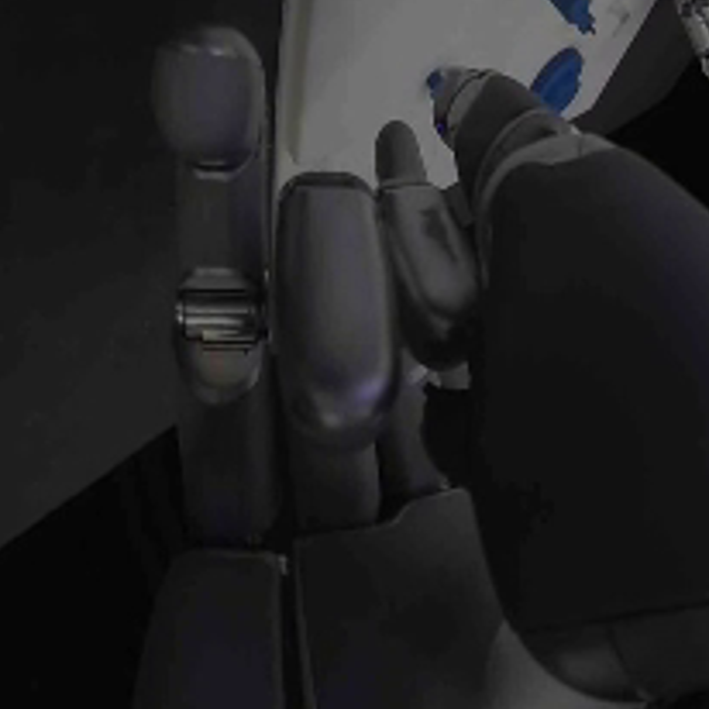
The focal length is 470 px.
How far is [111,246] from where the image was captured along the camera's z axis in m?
0.208

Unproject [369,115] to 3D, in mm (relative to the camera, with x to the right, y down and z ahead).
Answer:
(4, -90, 210)

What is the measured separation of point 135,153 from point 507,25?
19.0 centimetres

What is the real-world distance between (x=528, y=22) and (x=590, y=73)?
7.76 inches

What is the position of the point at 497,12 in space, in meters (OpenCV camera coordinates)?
(0.065, -0.138, 0.197)

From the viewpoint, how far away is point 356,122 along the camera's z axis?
0.686ft

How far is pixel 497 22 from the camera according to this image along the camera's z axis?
20.4cm

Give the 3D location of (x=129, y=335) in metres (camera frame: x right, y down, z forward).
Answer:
(-0.131, -0.003, 0.266)

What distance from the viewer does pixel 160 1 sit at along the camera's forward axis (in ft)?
0.445

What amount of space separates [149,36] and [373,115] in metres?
0.108

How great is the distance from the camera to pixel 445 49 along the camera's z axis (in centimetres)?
20.1

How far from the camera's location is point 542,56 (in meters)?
0.284

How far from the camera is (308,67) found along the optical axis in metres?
0.166

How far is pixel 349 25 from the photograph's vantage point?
0.160 metres

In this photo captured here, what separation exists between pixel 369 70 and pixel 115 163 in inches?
4.39

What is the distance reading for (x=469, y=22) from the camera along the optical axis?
19.3 cm
